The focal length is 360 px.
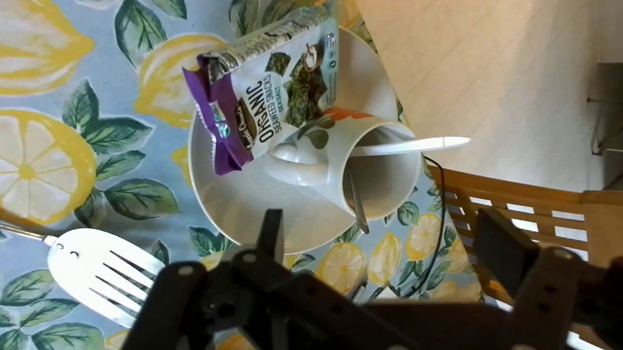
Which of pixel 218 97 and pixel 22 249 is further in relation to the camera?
pixel 22 249

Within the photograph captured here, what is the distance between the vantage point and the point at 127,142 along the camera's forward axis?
0.27 meters

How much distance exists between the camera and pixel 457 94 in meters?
1.65

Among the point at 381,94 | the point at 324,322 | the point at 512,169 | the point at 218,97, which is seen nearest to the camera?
the point at 324,322

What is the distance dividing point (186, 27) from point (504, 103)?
77.25 inches

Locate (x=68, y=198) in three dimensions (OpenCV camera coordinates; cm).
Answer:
(-18.2, 1.5, 26.5)

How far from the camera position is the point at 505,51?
174.0 cm

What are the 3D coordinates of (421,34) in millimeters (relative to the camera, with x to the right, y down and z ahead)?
(424, -568, 1414)

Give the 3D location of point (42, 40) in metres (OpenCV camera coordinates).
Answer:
(-0.174, -0.088, 0.229)

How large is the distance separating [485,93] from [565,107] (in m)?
0.87

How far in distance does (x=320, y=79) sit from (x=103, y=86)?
16.0cm

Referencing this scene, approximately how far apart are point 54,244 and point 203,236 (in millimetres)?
112

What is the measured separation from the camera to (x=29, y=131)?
24.0 centimetres

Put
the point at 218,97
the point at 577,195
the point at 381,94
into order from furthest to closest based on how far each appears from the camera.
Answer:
the point at 577,195 → the point at 381,94 → the point at 218,97

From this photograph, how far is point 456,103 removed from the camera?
1.66 metres

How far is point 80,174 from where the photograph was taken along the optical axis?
264mm

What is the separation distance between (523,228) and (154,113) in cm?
64.8

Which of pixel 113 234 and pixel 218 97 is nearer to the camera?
pixel 218 97

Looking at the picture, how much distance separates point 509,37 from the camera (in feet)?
5.64

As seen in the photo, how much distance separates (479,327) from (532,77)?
2.25 meters

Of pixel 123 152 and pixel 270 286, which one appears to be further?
pixel 123 152

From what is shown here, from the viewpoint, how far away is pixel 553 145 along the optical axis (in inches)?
91.19

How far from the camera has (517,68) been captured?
72.51 inches
